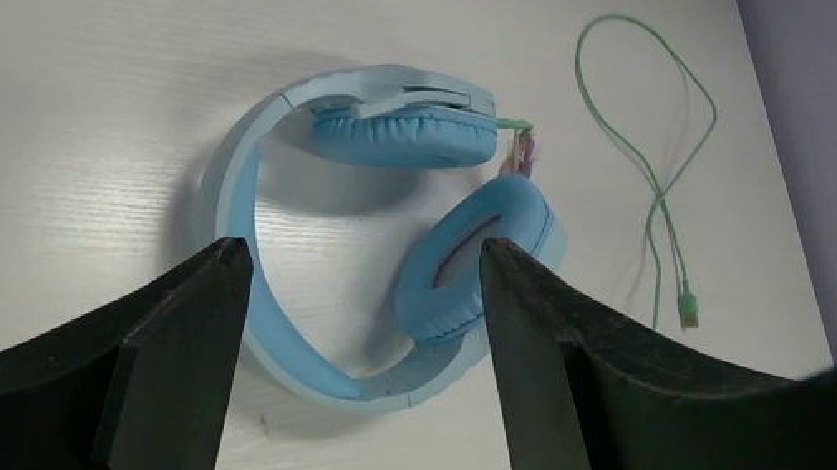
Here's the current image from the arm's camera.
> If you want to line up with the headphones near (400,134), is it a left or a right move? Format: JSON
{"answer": "right"}
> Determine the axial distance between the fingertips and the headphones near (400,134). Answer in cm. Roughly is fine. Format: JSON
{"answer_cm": 16}
